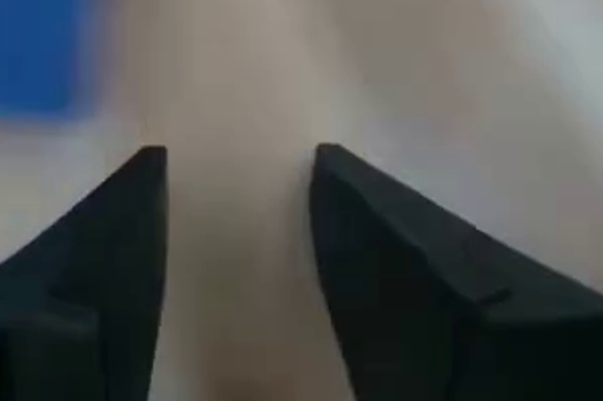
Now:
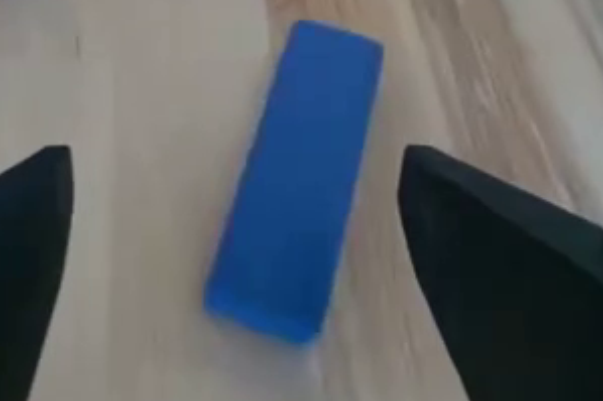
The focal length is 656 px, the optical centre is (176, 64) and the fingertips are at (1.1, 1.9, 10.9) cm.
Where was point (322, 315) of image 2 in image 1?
[88, 91]
